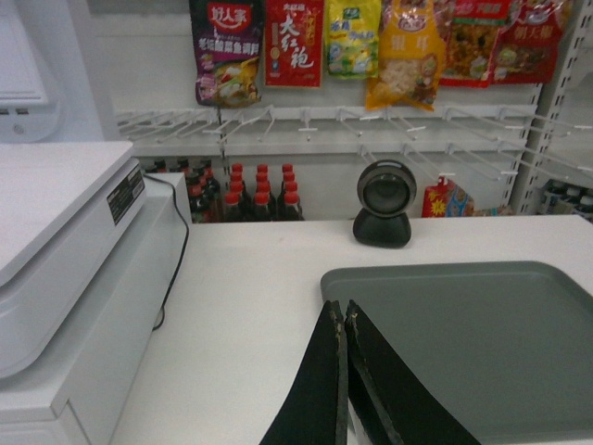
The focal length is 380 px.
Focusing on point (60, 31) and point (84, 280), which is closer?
point (84, 280)

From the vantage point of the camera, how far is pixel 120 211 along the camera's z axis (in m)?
0.385

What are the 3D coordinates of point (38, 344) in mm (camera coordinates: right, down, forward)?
(-175, 75, 249)

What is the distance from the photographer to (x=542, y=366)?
39.8cm

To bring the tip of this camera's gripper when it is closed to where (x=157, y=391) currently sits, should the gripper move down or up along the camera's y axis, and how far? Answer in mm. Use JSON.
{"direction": "down", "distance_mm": 137}

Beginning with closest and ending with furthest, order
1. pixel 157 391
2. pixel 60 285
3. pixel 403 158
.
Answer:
1. pixel 60 285
2. pixel 157 391
3. pixel 403 158

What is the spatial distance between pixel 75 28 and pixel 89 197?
10.16 inches

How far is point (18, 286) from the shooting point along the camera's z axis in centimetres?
23.7

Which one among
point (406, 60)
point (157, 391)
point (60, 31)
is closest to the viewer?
point (157, 391)

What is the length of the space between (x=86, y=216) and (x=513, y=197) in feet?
4.010

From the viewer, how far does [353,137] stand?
3.417 ft

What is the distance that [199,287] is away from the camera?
514mm

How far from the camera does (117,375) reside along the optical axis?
33.3 centimetres

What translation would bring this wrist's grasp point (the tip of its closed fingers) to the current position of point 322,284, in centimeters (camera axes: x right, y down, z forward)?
(1.7, 4.8, 40.3)

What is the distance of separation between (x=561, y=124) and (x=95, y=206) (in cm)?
120.5

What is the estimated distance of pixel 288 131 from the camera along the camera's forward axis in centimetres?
102.1

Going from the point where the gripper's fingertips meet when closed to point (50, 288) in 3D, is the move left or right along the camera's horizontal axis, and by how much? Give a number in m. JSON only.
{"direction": "left", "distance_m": 0.185}

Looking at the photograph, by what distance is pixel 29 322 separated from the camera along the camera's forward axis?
0.241 metres

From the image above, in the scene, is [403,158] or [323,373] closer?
[323,373]

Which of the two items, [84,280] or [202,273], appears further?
[202,273]

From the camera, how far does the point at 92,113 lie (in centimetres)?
49.8

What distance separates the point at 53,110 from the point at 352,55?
2.206ft

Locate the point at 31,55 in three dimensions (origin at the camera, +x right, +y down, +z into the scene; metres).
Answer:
(-0.309, -0.201, 0.431)

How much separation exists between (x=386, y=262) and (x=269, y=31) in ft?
2.105

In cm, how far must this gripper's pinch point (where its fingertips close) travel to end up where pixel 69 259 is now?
26.4

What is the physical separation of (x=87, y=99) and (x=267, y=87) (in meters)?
0.547

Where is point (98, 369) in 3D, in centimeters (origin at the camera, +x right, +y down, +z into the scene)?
(-16.2, 11.0, 29.9)
